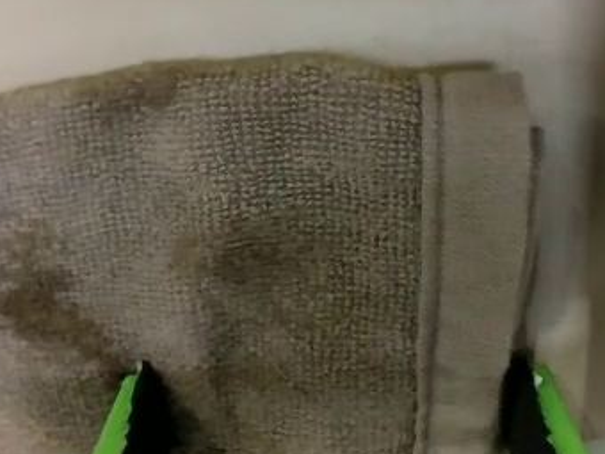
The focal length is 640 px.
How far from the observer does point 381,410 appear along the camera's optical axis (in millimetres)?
137

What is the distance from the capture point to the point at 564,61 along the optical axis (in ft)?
0.409

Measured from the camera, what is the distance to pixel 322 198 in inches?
4.80

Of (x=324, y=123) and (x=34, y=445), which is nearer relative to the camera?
(x=324, y=123)

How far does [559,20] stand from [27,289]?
0.420 feet

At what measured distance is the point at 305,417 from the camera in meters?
0.141

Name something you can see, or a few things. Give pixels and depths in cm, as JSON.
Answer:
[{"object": "towel", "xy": [225, 287], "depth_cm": 13.1}]

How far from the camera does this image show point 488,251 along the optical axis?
121 millimetres

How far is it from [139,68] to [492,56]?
7.1cm

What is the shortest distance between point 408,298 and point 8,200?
0.085 meters

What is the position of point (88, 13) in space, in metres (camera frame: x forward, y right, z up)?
(0.125, -0.045, 0.044)

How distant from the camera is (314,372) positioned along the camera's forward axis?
136 mm

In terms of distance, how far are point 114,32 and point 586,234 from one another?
4.38 inches

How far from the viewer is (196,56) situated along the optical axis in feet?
0.419

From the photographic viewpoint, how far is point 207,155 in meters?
0.120

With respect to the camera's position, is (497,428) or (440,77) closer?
(440,77)

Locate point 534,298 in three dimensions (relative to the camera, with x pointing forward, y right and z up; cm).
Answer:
(14.2, 5.3, -1.7)
